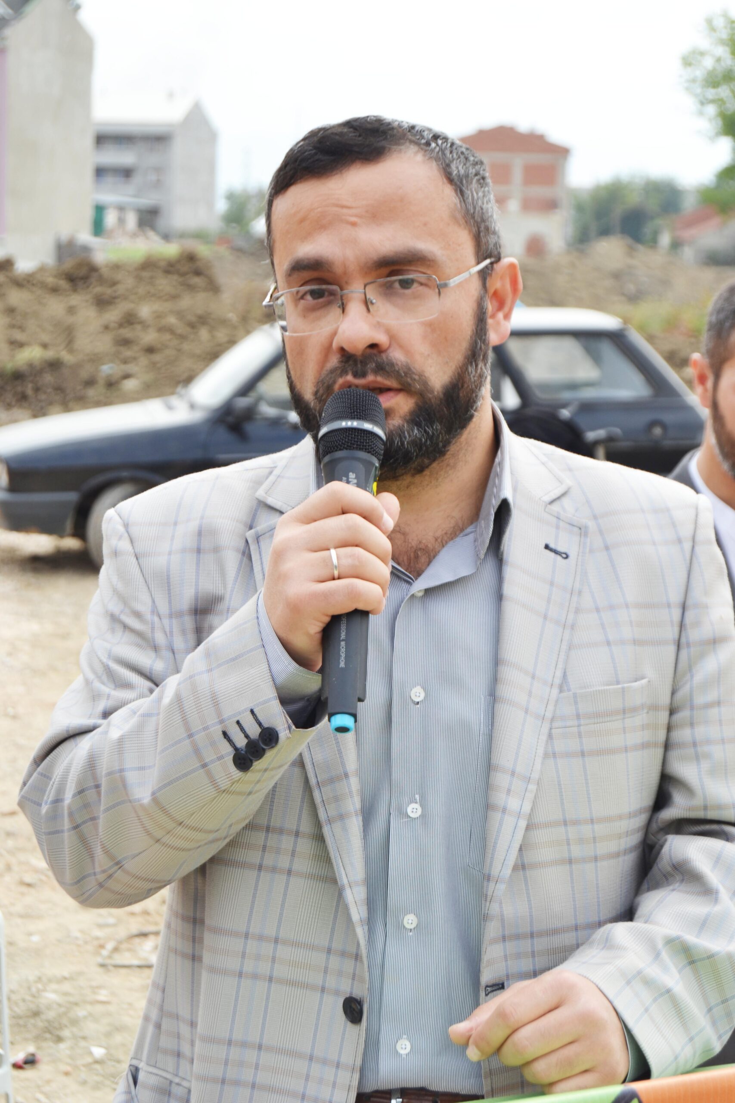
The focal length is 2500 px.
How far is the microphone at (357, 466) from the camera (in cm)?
174.5
